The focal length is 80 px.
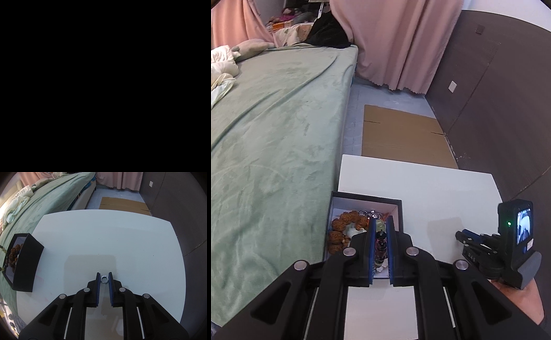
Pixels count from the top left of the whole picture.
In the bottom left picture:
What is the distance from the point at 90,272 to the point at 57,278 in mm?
64

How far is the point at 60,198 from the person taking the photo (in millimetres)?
294

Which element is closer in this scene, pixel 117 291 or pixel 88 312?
pixel 117 291

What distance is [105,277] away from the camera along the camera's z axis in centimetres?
12.3

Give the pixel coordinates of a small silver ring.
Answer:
(104, 279)

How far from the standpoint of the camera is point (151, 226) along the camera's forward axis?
0.17m

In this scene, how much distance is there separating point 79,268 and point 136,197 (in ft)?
4.81

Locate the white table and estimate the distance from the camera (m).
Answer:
(103, 236), 0.154 m

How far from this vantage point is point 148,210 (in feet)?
2.87

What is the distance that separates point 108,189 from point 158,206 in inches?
38.73

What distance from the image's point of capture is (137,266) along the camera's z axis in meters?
0.13

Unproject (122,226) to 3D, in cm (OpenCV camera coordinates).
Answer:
(4.0, -6.2, 16.3)

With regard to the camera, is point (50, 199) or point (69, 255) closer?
point (69, 255)

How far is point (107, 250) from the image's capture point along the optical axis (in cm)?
14.3

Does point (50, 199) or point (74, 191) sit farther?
point (74, 191)

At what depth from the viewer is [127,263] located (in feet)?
0.43

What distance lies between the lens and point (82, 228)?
6.44 inches

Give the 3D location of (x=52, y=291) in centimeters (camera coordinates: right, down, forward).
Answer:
(-9.5, 6.7, 11.3)

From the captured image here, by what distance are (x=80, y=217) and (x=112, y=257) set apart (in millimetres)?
130
